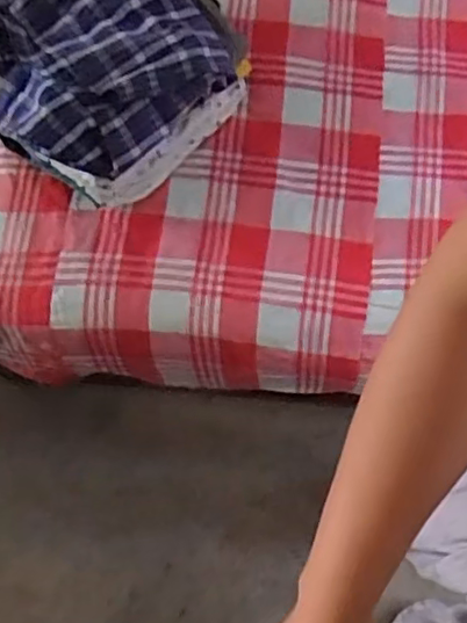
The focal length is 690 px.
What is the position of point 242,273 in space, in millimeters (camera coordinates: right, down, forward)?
(16, -48, 958)

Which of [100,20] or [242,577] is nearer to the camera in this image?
[100,20]

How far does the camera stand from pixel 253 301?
95.9 centimetres

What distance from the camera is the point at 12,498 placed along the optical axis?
4.264ft

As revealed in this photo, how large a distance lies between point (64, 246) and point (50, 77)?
21.0cm

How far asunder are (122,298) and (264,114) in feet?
1.104

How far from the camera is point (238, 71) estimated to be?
1.001 meters

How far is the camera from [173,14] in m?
0.950

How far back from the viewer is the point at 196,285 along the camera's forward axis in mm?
967

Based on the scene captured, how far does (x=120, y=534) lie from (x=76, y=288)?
21.49 inches

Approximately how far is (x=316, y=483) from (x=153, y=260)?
569 millimetres

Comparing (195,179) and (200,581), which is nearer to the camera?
(195,179)

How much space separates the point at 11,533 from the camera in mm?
1258

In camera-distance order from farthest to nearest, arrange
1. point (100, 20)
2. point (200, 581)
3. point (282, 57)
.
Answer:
1. point (200, 581)
2. point (282, 57)
3. point (100, 20)

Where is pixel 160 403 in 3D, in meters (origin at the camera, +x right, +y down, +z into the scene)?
(-0.133, 0.179, 1.344)

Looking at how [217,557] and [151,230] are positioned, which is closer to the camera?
[151,230]

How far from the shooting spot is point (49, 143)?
0.884 meters

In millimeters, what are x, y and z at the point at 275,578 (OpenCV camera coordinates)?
(79, 494, 1232)

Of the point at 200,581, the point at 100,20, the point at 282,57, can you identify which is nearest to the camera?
the point at 100,20

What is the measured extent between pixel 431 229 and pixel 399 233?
4.5cm

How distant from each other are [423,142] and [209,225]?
0.328m

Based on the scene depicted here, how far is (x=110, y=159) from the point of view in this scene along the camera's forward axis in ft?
3.015

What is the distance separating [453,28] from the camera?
107.2cm
